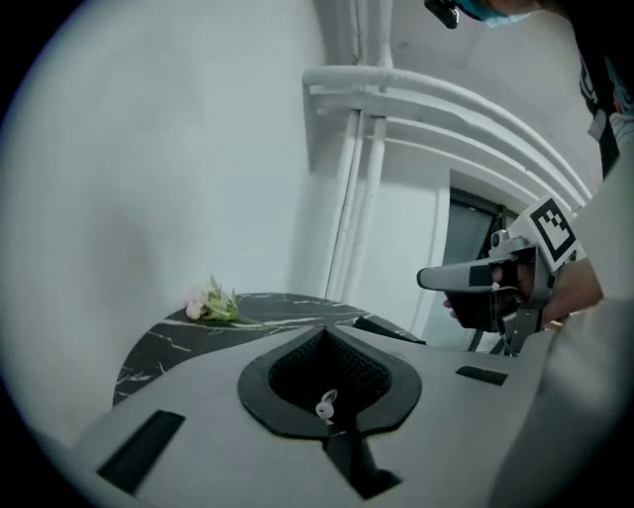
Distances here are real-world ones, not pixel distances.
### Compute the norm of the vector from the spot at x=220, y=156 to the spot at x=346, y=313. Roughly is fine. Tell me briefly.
Best guess: 74 cm.

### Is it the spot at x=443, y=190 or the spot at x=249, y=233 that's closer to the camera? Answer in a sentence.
The spot at x=249, y=233 sits closer.

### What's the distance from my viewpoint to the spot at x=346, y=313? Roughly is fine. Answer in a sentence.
The spot at x=346, y=313 sits about 60 cm away.

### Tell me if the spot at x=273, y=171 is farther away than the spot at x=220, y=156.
yep

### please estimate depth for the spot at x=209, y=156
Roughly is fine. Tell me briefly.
Around 34 cm.

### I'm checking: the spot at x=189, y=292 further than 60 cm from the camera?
nope

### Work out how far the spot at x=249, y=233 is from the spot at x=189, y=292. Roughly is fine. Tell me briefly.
Around 34 cm, point to point.

